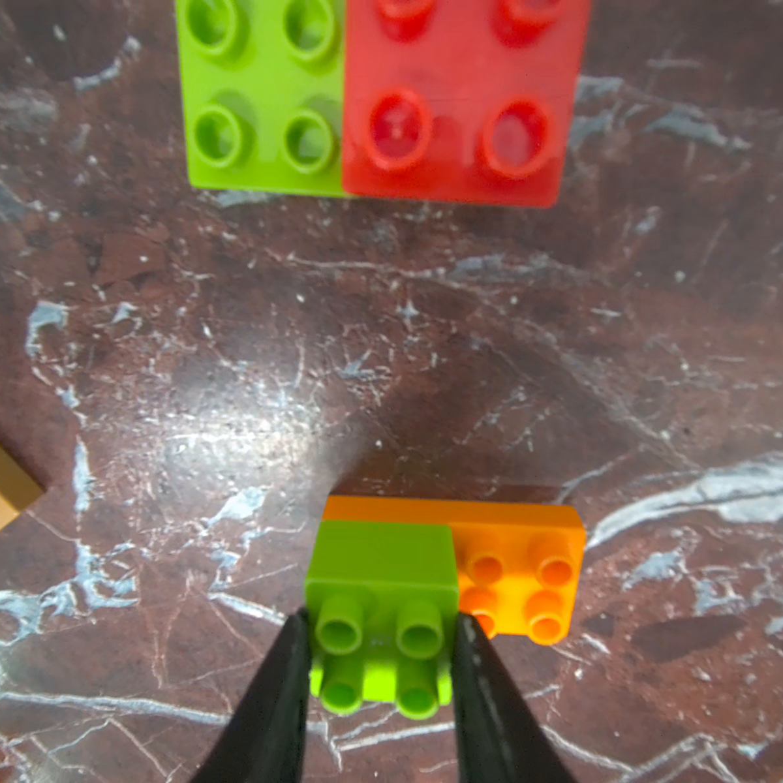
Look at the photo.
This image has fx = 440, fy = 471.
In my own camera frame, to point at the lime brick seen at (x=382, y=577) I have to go up.
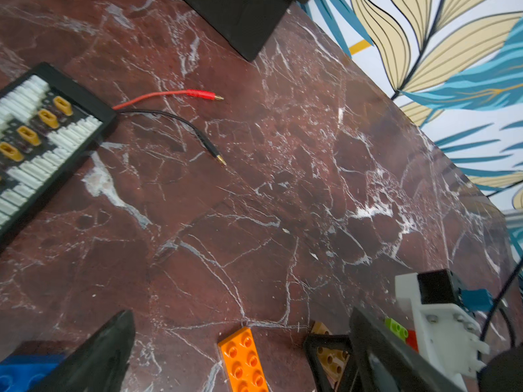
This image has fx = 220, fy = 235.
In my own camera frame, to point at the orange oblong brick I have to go down.
